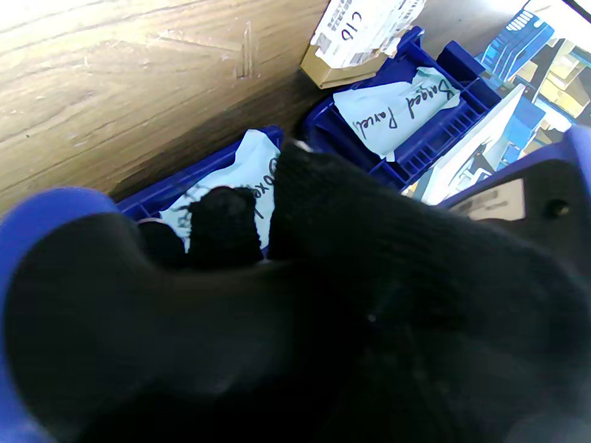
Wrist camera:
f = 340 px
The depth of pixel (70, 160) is 8 inches.
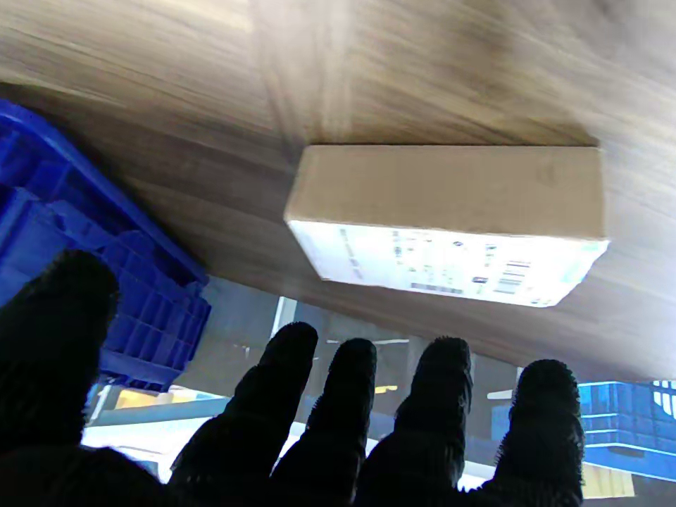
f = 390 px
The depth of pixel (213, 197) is 11 inches.
